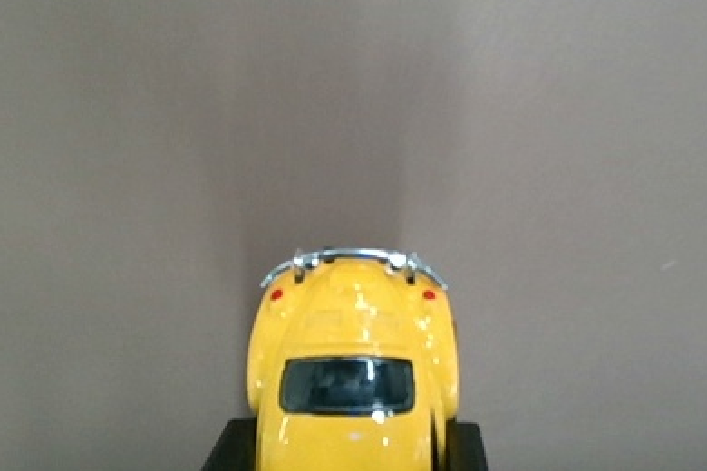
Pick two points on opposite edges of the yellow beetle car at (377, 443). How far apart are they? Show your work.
Actual size ≈ 3.6 cm
Edges: (258, 443), (443, 443)
Apparent size = 443 − 258 = 185 px
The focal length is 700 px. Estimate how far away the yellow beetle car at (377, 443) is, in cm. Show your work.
Distance from the camera = focal length × actual size ÷ apparent size = 700 × 3.6 ÷ 185 = 13.6 cm
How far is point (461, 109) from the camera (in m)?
0.220
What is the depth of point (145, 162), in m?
0.217
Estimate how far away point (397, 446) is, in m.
0.133
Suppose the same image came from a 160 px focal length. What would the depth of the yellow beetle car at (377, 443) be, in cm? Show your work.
Distance from the camera = focal length × actual size ÷ apparent size = 160 × 3.6 ÷ 185 = 3.1 cm
